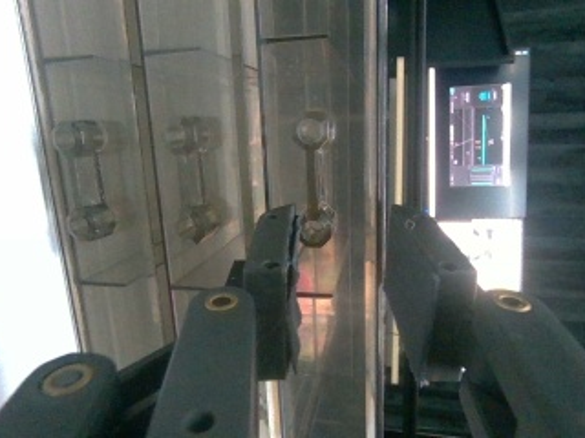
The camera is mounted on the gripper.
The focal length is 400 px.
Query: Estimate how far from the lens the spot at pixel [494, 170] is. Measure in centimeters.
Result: Somewhere near 161.0 centimeters.
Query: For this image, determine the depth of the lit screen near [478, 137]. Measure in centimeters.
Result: The camera is 158.8 centimeters from the lit screen near [478, 137].
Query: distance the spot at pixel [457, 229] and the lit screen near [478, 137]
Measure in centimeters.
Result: That's roughly 39.3 centimeters.
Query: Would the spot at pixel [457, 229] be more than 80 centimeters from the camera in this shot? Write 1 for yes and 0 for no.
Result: 1
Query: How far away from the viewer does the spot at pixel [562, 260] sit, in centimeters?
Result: Looks like 185.7 centimeters.
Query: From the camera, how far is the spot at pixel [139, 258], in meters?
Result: About 0.126 meters from the camera.
